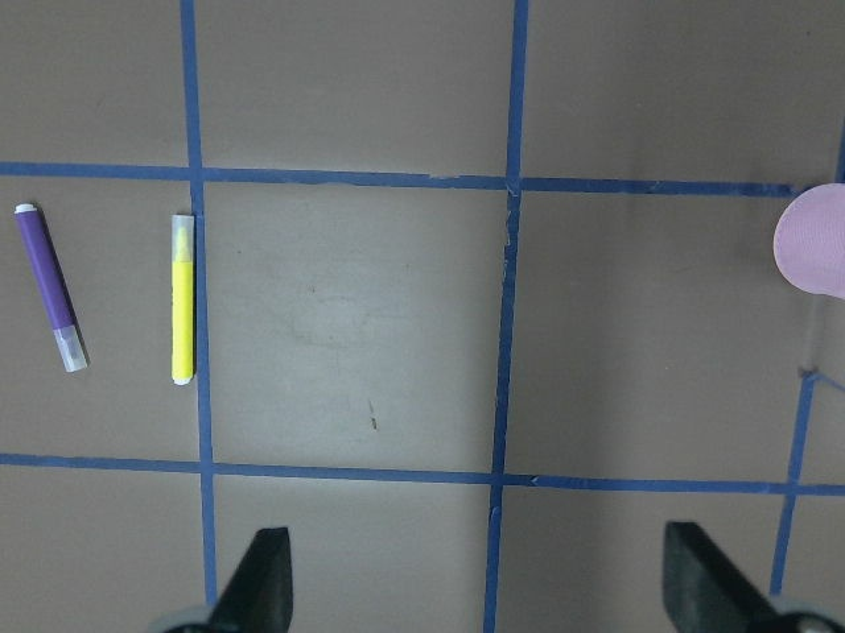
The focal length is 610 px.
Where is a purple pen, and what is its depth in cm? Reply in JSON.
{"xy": [50, 286], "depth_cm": 47.3}
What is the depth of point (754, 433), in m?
0.496
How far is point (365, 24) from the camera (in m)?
0.437
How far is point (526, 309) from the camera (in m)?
0.477
